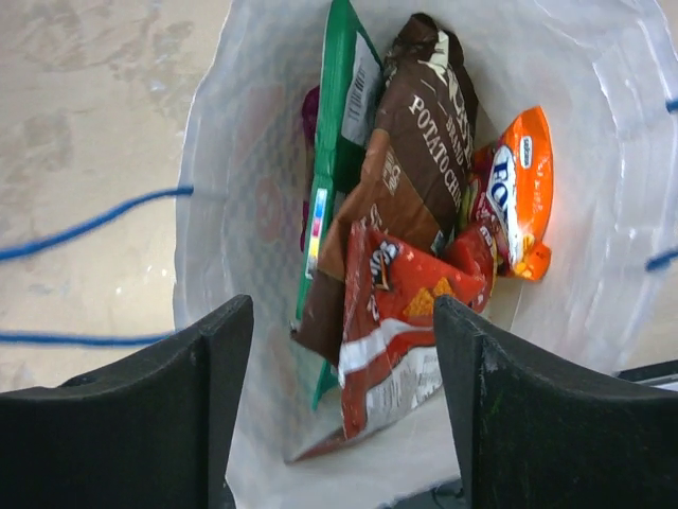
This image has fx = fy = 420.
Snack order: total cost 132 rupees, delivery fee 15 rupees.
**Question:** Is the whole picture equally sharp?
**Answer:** No, the packets are fairly clear, but the blue cords and the floor look blurry.

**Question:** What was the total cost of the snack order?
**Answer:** 132 rupees

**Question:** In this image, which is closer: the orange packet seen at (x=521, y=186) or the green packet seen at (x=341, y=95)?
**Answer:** the green packet

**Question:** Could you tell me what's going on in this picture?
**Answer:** The camera looks down into a white bag with blue cords, which holds several colourful snack packets. Two black gripper fingers reach in from the bottom of the picture. A pale, blotchy floor can be seen outside the bag.

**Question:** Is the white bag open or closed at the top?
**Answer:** It is open, so you can see right down inside.

